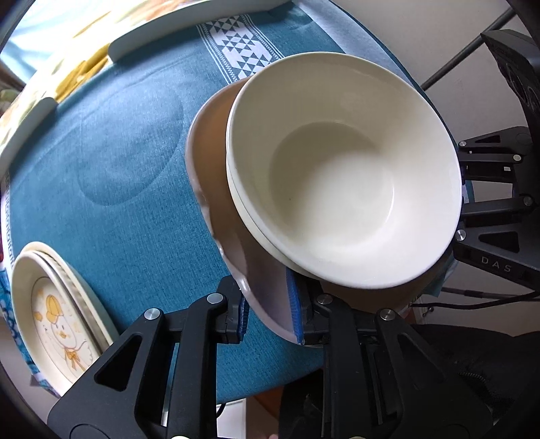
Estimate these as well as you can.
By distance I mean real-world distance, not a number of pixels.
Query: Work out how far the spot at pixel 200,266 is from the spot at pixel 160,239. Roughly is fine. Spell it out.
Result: Four centimetres.
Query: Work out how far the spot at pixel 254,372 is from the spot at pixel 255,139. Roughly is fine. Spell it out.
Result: Seventeen centimetres.
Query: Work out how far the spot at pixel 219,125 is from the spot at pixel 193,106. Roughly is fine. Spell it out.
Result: Nine centimetres.
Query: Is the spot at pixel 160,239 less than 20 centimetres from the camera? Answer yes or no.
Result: Yes.
